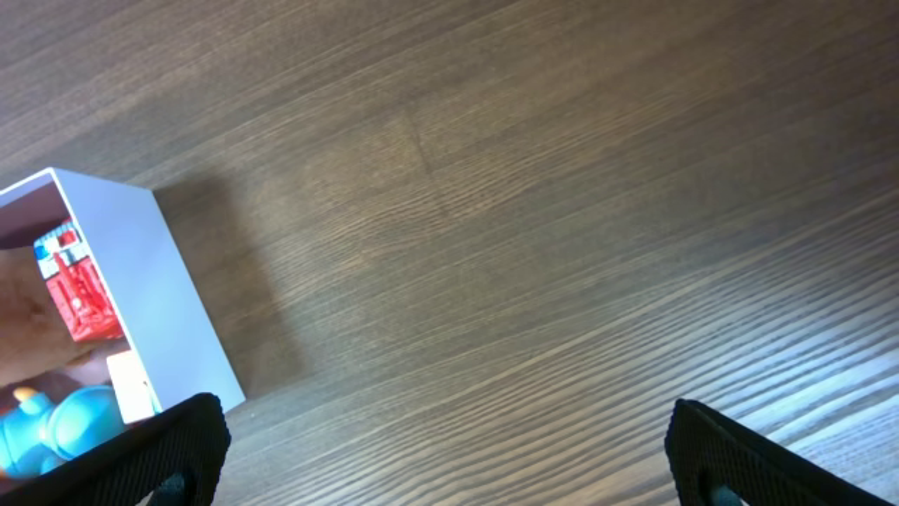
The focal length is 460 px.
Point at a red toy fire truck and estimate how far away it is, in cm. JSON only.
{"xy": [79, 295], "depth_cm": 30.1}
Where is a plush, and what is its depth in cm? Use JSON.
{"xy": [38, 349], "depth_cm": 31.0}
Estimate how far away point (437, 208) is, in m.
0.362
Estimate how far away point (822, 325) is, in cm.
34.5
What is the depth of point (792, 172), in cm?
34.9
